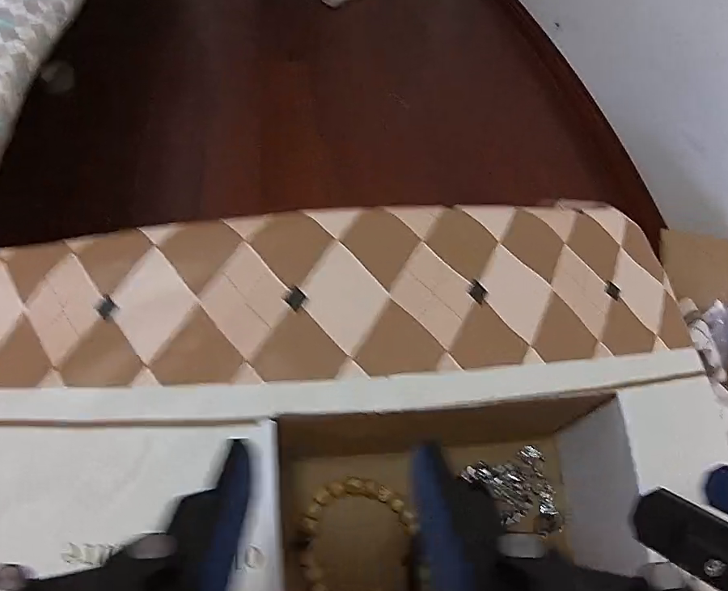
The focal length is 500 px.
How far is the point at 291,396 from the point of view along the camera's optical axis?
0.904 feet

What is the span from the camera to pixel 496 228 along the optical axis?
0.364 m

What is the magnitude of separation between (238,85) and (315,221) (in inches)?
36.12

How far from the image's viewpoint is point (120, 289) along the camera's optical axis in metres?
0.290

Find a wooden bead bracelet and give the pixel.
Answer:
[354, 549]

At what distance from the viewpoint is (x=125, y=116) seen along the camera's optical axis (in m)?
0.993

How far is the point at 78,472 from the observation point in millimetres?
230

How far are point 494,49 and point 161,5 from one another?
1.042 meters

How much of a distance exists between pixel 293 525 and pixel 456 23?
1.582 metres

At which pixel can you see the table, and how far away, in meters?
(293, 290), 0.309 meters

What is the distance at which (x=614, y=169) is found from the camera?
1126 millimetres

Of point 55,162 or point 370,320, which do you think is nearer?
point 370,320

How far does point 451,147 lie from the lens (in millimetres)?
1080

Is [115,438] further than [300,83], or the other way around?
[300,83]

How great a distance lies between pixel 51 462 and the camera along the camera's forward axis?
0.752 feet

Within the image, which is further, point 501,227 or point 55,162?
point 55,162

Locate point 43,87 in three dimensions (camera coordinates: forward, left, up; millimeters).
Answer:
(1009, 816, 556)

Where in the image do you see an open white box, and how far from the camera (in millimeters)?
(100, 500), 225 millimeters

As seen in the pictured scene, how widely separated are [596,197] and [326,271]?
3.281 ft

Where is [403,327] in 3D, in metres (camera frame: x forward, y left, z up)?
(0.309, -0.025, -0.020)
